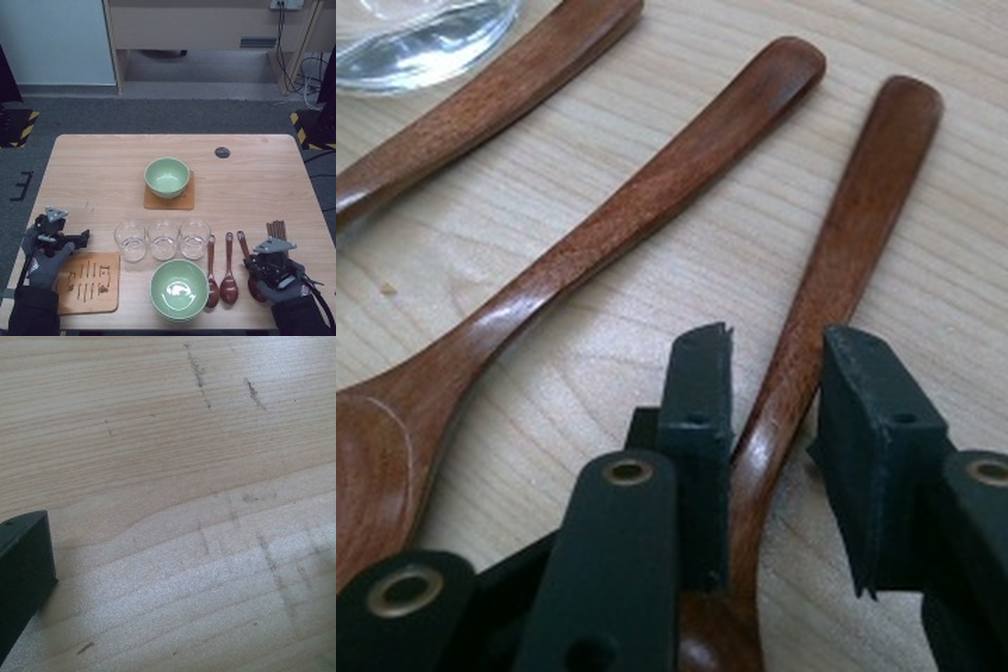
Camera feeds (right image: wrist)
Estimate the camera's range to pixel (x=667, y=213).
Around 131 mm.
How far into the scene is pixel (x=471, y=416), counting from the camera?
Around 119 mm.
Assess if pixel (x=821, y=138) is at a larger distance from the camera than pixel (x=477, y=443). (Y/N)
Y.
